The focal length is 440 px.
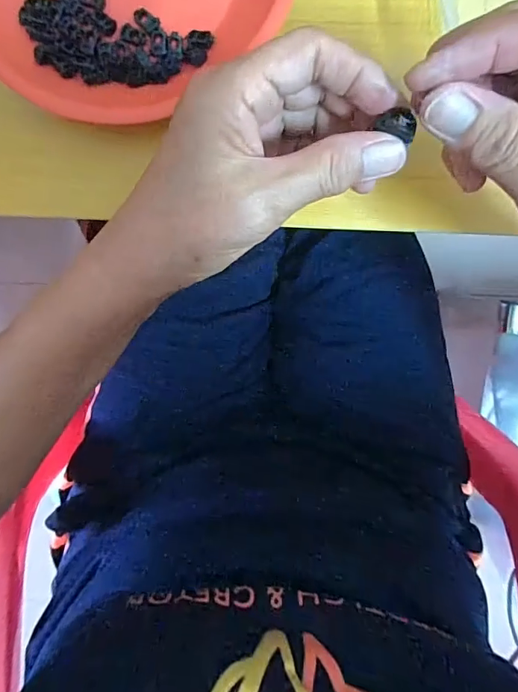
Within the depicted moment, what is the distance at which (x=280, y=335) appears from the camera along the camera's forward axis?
1.371 ft

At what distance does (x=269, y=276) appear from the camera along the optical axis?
412 mm

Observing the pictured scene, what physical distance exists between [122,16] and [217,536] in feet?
1.183

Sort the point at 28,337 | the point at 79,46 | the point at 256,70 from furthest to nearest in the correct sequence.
the point at 79,46 → the point at 28,337 → the point at 256,70

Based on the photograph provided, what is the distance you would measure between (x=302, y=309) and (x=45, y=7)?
30.3 centimetres

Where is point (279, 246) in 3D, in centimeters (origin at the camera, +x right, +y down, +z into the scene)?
(1.7, -9.7, 40.5)

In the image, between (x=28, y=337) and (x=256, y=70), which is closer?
(x=256, y=70)

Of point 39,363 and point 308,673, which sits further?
point 308,673

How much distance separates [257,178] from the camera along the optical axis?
15.6 centimetres

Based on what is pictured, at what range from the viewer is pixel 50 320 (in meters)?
0.197

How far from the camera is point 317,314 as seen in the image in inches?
16.44

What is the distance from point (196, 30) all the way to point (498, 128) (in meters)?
0.180

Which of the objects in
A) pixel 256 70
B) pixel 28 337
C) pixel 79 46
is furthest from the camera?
pixel 79 46

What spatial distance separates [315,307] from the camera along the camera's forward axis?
0.417m

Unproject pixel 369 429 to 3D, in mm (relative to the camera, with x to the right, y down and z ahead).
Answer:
(93, 65, 414)

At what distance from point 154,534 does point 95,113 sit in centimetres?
30.5

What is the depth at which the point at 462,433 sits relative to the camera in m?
0.451

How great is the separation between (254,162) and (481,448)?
1.193ft

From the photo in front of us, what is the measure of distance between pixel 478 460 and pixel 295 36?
394 millimetres

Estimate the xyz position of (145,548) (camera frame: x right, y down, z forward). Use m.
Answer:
(-0.088, 0.144, 0.362)

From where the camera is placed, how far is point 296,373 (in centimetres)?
41.7

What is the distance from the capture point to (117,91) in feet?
0.753

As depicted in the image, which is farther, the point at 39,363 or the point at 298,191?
the point at 39,363
